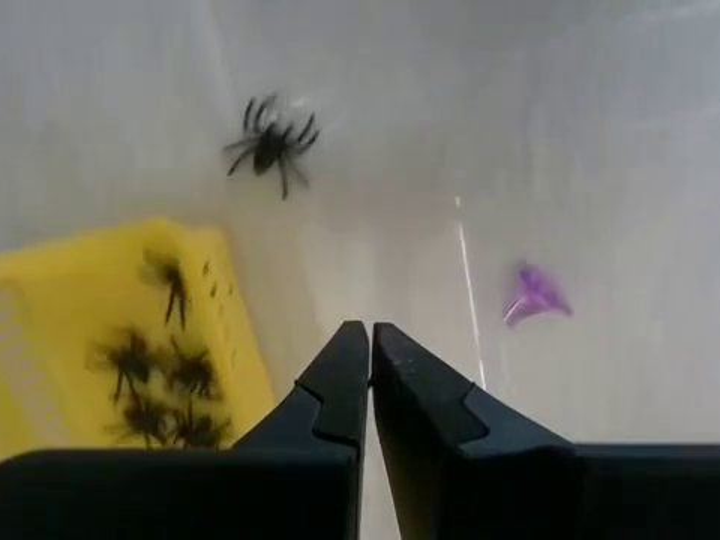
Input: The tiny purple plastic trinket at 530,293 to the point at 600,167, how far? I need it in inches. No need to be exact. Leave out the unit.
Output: 2
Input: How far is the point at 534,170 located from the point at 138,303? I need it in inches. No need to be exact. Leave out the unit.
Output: 6
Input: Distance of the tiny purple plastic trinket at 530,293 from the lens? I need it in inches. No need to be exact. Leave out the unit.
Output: 7
